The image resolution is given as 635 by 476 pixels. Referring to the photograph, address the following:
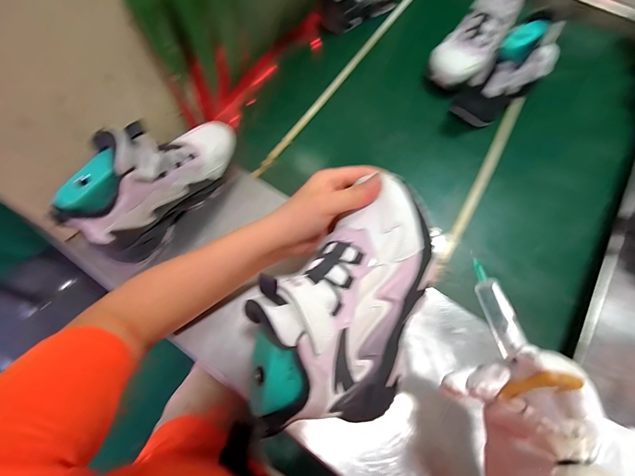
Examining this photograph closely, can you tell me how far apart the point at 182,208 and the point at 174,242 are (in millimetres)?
49

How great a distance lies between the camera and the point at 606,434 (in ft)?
1.155

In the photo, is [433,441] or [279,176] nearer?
[433,441]

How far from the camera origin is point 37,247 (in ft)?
3.399

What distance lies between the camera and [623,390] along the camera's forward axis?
0.371 m

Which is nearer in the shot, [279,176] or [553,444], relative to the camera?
[553,444]

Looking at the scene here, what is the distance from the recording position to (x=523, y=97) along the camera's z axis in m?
0.624

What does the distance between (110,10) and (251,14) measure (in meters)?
0.209

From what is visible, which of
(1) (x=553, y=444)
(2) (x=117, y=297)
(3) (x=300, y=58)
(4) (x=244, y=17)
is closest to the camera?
(1) (x=553, y=444)

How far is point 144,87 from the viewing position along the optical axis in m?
0.440

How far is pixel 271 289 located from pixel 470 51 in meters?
0.597

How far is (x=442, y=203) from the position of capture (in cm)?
52.3

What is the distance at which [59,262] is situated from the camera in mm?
1214

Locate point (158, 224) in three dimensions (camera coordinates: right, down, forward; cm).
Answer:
(-20.1, -1.7, 41.2)

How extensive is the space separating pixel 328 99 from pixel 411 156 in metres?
0.184

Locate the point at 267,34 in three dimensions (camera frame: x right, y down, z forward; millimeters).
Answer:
(-83, -336, 538)

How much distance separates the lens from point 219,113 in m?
0.544

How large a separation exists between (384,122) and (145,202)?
42.0 centimetres

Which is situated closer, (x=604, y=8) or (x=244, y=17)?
(x=244, y=17)

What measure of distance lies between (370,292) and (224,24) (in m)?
0.419

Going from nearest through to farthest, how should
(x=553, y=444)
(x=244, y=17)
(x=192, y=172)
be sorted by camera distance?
(x=553, y=444), (x=192, y=172), (x=244, y=17)

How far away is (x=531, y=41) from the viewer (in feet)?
1.615

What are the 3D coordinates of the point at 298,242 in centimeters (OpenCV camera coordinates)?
(-1.9, 0.5, 32.8)
